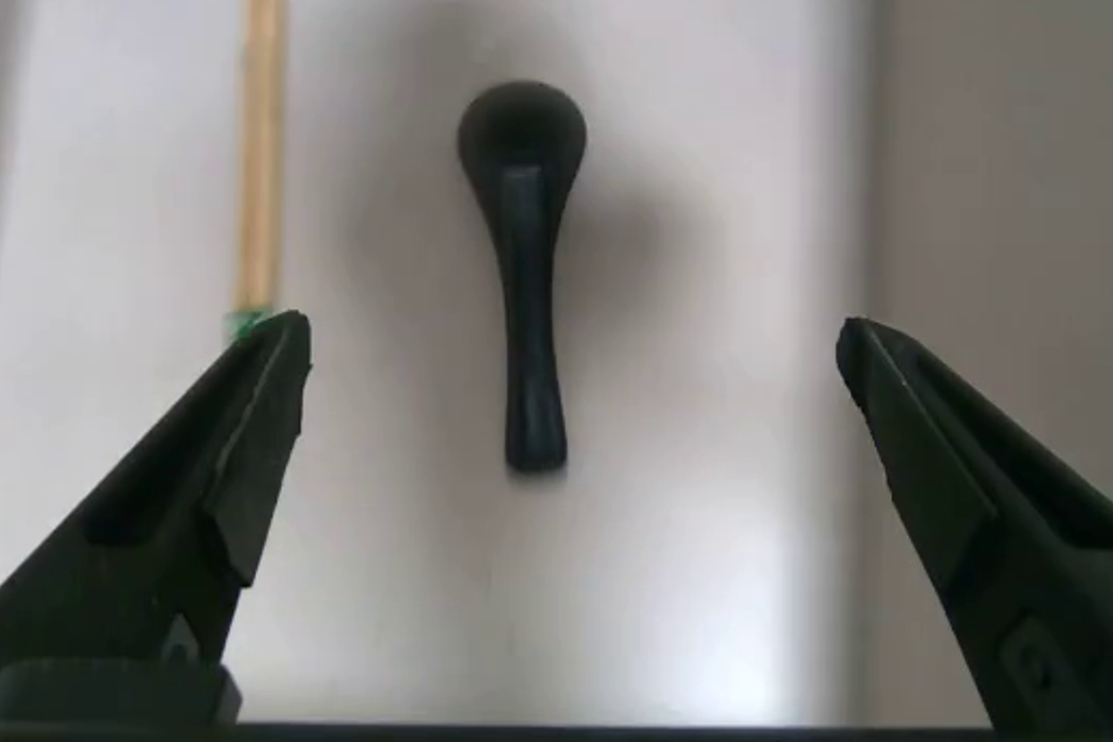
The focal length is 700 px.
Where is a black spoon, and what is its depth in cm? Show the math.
Position in the image: (529, 291)
Endpoints: (522, 82), (522, 472)
Apparent size = 472 - 82 = 390 px
Actual size ≈ 15.2 cm
Depth = focal length × actual size / apparent size = 700 × 15.2 / 390 = 27.3 cm
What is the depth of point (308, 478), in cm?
26.8
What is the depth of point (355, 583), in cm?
26.2
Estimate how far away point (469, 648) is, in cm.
25.7
